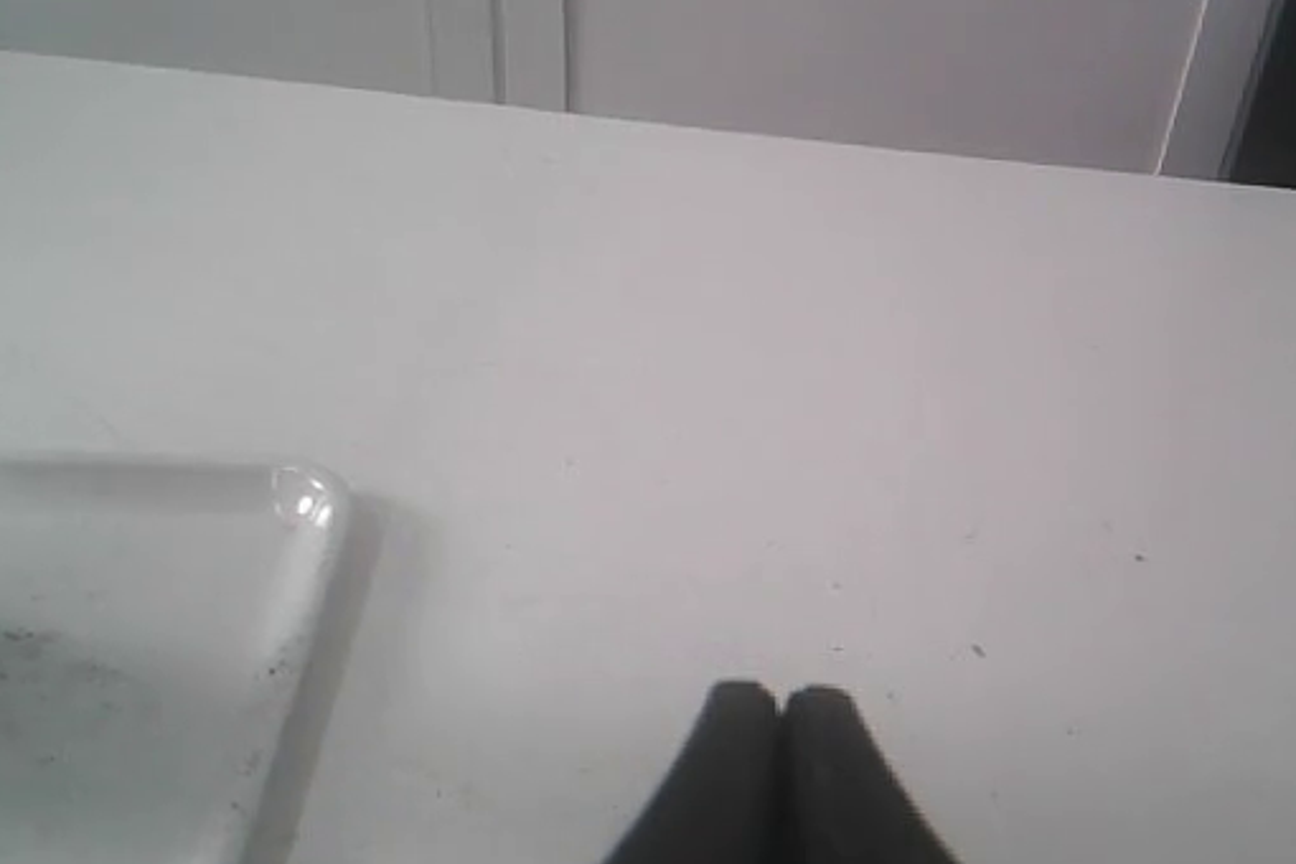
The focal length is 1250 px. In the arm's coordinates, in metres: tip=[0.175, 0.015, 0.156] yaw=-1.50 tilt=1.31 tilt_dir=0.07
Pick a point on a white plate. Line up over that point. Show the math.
White plate: at (148, 595)
Spot straight below the gripper: below the picture
Offset right in the picture ≈ -0.175 m
Offset up in the picture ≈ 0.194 m
Picture right, in the arm's axes = (cos(yaw), sin(yaw)) = (cos(-1.50), sin(-1.50)) = (0.071, -0.997)
Picture up, in the arm's axes = (-sin(yaw), cos(yaw)) = (0.997, 0.071)
Move = offset right · picture right + offset up · picture up = -0.175 · (0.071, -0.997) + 0.194 · (0.997, 0.071) = (0.181, 0.188) m
Target = tip + move = (0.175, 0.015) + (0.181, 0.188) = (0.356, 0.203) m
Distance to move = √(0.181² + 0.188²) = 0.261 m
Lined up before the move (within 0.02 m)? 0.261 ≥ 0.02, so no
